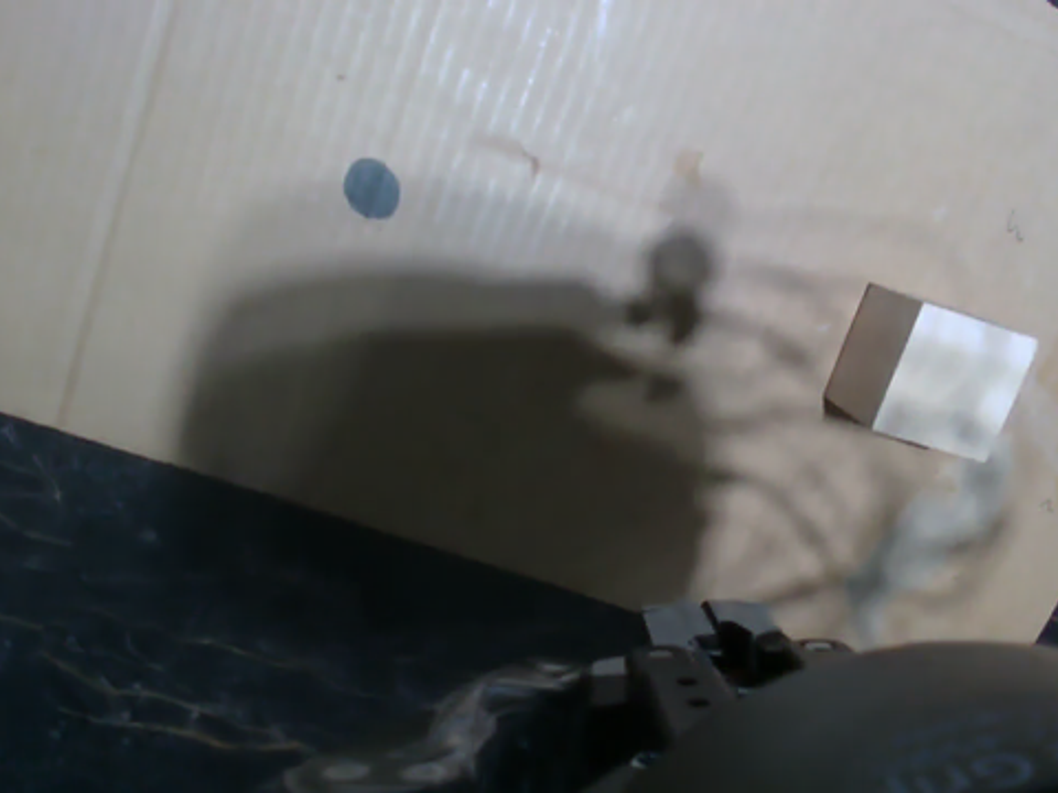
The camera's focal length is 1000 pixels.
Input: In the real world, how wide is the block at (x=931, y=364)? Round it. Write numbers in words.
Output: seven centimetres
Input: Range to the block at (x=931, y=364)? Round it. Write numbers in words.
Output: thirty-seven centimetres
